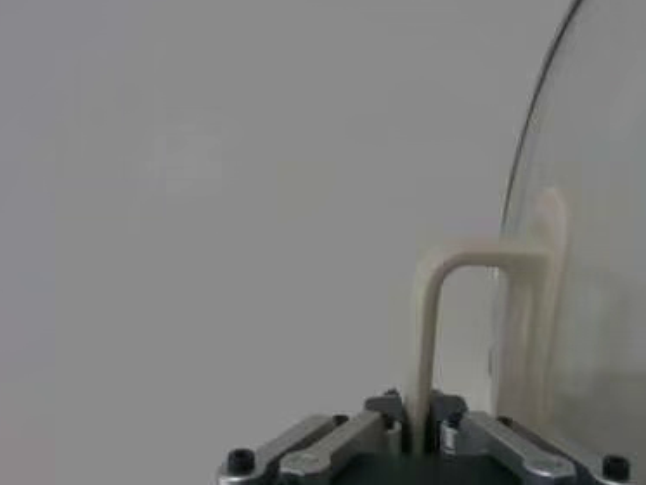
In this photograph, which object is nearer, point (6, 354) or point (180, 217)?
point (180, 217)

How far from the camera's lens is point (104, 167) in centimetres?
65.5

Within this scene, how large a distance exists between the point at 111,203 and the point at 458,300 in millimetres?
408

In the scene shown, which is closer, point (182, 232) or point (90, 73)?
point (90, 73)

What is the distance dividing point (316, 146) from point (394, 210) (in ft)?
0.350

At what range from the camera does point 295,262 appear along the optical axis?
66.5 centimetres

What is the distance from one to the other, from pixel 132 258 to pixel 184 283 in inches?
2.57

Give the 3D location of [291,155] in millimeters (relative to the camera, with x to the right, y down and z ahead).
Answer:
(-31, -91, 607)

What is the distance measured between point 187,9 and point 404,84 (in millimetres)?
216

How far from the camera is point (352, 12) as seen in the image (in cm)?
53.3

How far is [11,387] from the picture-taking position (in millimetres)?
822

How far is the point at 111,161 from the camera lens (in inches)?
25.62

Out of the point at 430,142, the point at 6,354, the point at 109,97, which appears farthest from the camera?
the point at 6,354

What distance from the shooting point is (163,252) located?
0.687 meters

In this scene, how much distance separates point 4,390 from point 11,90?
0.423 m

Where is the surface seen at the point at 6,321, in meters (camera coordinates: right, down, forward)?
(-0.401, 0.101, 0.771)

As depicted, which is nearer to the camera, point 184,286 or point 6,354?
point 184,286

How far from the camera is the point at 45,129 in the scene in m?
0.646

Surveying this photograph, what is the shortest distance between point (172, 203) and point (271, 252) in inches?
4.75

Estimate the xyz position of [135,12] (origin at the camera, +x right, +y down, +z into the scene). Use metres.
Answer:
(-0.177, -0.219, 0.573)

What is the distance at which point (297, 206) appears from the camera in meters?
0.633

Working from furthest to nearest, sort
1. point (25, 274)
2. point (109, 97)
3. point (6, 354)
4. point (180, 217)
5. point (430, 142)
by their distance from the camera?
point (6, 354) → point (25, 274) → point (180, 217) → point (109, 97) → point (430, 142)

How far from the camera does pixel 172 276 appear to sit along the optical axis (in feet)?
2.297
